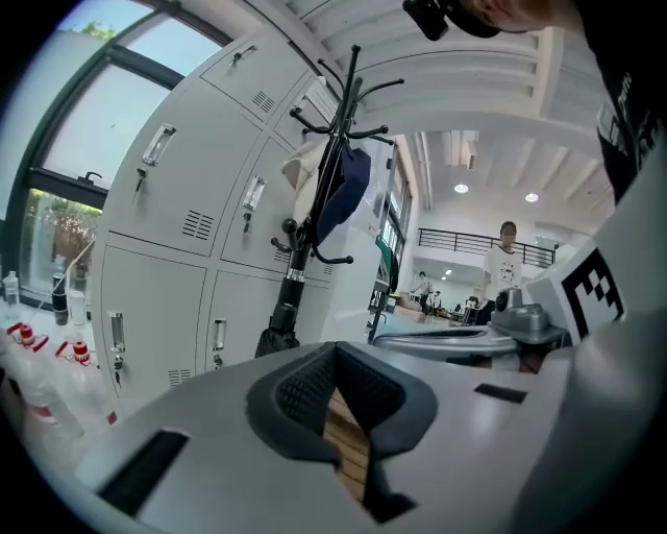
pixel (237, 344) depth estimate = 437 millimetres
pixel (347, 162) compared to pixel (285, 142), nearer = pixel (347, 162)
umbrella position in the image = (278, 333)
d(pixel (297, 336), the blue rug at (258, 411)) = not found
